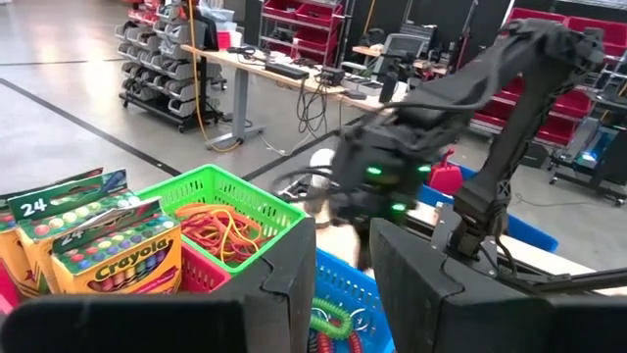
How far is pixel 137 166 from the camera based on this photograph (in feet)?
7.437

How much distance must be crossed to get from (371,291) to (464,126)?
22.8cm

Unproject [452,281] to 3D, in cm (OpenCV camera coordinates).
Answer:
(2.7, 2.0, 6.2)

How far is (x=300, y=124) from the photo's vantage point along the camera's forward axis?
3.537 meters

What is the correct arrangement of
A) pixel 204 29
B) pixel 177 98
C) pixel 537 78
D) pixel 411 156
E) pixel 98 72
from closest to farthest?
pixel 411 156, pixel 537 78, pixel 204 29, pixel 177 98, pixel 98 72

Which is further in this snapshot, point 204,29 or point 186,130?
point 186,130

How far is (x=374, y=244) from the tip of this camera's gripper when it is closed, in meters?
0.015

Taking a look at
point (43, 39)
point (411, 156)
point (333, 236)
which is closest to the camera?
point (411, 156)

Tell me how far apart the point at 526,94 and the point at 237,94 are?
8.334 ft

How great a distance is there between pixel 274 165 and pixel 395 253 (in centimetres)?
258.8

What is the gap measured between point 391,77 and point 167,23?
6.118 feet

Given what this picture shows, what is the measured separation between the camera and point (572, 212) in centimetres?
279.8

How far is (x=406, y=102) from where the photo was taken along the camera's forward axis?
38.6 cm

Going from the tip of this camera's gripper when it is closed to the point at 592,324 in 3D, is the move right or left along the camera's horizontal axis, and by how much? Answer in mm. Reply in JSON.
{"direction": "right", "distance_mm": 21}

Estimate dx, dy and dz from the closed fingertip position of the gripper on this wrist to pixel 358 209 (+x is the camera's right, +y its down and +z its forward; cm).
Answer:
(4.2, 1.8, 28.6)

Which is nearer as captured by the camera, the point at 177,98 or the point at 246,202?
the point at 246,202

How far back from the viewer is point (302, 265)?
0.072 m

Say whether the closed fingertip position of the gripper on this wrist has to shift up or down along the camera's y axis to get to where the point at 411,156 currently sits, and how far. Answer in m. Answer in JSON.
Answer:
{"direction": "up", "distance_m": 0.045}

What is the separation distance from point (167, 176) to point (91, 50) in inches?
135.24

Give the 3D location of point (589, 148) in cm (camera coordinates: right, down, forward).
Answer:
(285.8, -32.3, 328.3)

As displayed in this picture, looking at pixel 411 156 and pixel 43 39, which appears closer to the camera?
pixel 411 156

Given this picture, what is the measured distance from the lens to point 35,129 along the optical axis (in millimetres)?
2455

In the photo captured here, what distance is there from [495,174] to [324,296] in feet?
1.285

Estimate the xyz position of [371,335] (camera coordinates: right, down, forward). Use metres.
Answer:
(0.049, 0.138, 0.278)

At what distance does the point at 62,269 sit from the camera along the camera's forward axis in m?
0.188

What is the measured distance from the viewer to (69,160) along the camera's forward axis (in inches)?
85.72

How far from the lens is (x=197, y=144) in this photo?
8.884 ft
